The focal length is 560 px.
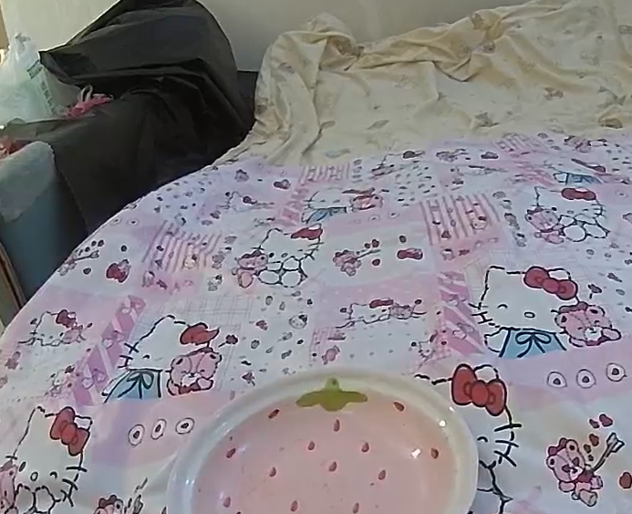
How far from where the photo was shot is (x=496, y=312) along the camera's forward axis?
17.95 inches

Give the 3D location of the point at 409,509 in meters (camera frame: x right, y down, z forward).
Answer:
(0.055, 0.153, 0.314)

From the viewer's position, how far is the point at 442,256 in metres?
0.570

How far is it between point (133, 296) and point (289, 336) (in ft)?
0.660

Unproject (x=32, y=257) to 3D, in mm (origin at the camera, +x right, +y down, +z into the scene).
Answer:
(-359, -16, 650)

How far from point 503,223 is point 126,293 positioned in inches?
16.38

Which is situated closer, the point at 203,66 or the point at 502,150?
the point at 502,150

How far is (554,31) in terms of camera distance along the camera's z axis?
4.401 ft

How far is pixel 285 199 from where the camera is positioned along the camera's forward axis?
2.729ft

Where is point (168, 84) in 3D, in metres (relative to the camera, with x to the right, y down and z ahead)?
(-0.345, -0.407, 1.234)

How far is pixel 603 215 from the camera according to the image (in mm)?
571

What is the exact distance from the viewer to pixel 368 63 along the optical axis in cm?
149.8

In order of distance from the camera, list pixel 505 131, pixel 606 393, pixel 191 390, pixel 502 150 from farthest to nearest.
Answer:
pixel 505 131, pixel 502 150, pixel 191 390, pixel 606 393

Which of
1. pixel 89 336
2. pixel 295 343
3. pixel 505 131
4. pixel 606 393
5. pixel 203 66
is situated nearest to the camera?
pixel 606 393

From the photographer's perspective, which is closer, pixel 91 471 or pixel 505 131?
pixel 91 471

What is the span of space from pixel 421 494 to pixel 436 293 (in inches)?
8.98

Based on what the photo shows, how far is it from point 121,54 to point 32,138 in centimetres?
53.5

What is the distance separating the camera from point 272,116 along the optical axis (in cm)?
134.5

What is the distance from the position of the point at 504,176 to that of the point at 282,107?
30.40 inches

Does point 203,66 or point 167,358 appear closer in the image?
point 167,358

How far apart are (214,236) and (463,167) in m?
0.360

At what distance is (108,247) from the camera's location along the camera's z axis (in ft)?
2.091

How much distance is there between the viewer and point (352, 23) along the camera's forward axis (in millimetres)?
1580
